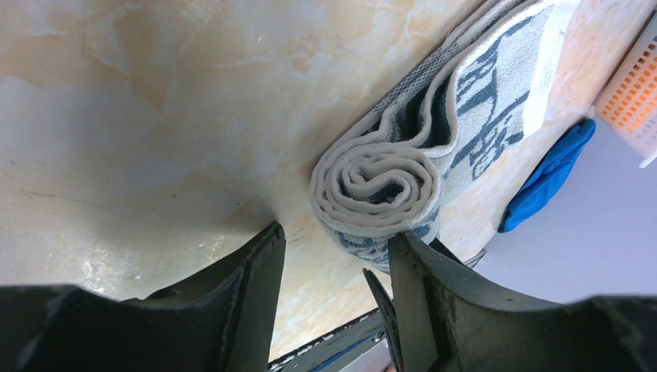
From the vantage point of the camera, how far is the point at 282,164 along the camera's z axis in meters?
0.13

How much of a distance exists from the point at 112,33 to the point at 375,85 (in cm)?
9.1

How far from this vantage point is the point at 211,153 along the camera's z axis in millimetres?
102

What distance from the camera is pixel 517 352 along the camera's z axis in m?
0.05

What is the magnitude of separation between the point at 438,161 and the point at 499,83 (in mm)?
63

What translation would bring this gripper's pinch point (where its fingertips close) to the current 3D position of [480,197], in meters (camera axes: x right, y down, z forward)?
(0.174, -0.006, 0.246)

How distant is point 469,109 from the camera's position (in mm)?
167

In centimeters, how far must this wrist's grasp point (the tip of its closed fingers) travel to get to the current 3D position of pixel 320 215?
2.0

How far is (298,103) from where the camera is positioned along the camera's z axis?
113 millimetres

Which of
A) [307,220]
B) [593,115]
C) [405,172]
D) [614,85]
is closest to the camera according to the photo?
[405,172]

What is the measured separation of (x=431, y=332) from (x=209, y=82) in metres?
0.09

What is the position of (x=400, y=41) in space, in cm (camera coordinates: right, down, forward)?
(2.6, -5.5, 12.8)

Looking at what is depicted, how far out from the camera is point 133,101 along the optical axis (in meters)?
0.08

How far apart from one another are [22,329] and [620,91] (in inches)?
24.56

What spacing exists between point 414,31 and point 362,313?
307mm

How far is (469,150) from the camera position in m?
0.20

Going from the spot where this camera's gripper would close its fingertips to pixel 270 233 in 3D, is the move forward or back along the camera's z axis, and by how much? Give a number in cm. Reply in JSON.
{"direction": "back", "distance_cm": 2.4}

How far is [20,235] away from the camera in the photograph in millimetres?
80

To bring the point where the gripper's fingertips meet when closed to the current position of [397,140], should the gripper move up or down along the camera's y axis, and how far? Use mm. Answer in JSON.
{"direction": "up", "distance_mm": 39}

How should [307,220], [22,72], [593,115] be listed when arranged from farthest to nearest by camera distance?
[593,115]
[307,220]
[22,72]

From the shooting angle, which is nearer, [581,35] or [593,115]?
[581,35]

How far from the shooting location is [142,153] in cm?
8.8

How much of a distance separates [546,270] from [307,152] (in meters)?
0.78

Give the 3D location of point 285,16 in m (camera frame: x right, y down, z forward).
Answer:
(-0.013, -0.046, 0.090)

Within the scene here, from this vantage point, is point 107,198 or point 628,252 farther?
point 628,252

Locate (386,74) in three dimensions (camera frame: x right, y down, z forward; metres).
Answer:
(0.021, -0.045, 0.134)

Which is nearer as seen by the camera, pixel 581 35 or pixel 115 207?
pixel 115 207
